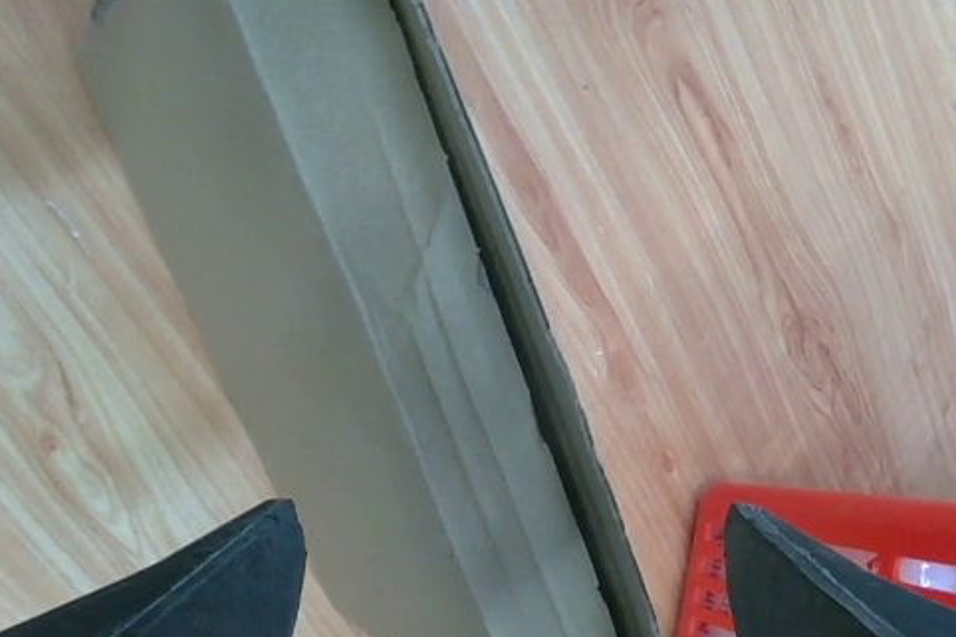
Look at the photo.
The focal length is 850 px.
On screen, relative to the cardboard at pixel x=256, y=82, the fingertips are lower.
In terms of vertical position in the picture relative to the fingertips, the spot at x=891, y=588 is further down.
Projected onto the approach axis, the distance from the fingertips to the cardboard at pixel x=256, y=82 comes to 6.5 centimetres.
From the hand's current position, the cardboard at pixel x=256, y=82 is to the left.
